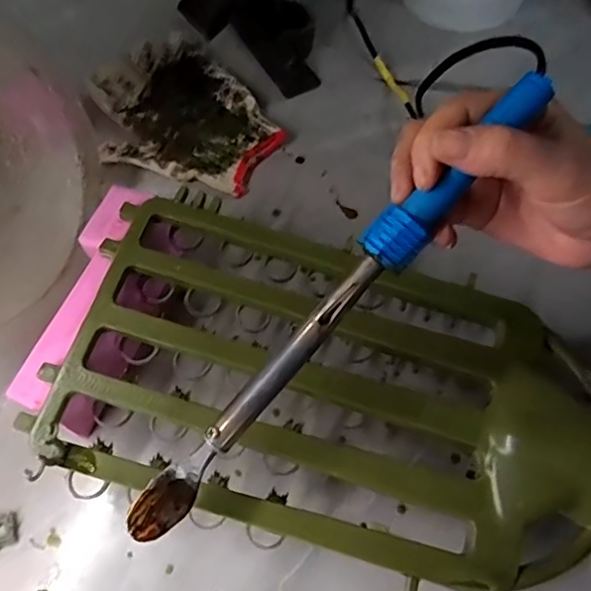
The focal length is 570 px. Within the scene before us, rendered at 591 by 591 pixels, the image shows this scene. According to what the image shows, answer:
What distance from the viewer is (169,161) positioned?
49.6 cm

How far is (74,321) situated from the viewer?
0.35 meters

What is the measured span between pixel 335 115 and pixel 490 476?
0.37 m

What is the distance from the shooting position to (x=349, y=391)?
13.56 inches

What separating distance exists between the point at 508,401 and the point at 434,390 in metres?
0.07

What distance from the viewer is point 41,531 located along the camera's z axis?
370 mm

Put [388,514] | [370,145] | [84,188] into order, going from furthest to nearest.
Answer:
1. [370,145]
2. [84,188]
3. [388,514]

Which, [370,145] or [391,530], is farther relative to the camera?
[370,145]

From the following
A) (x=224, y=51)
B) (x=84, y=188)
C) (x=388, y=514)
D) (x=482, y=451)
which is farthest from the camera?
(x=224, y=51)

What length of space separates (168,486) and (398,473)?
0.13 meters

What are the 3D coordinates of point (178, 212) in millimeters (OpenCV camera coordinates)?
(-78, -56, 385)

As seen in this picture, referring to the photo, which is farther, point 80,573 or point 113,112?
point 113,112

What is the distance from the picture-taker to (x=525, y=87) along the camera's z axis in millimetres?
259

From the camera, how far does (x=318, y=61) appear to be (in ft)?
1.90

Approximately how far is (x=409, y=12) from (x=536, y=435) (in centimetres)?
49.1

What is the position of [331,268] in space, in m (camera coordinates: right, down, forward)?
(0.024, -0.018, 0.379)

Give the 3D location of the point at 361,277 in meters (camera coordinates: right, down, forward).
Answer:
(0.031, -0.009, 0.270)

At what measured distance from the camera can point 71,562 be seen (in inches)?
14.23

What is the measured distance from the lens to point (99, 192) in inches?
17.67

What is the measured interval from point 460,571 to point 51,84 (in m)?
0.40

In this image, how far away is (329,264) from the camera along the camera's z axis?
37.8 cm

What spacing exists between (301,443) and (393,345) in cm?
8.4

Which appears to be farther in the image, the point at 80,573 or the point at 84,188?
the point at 84,188
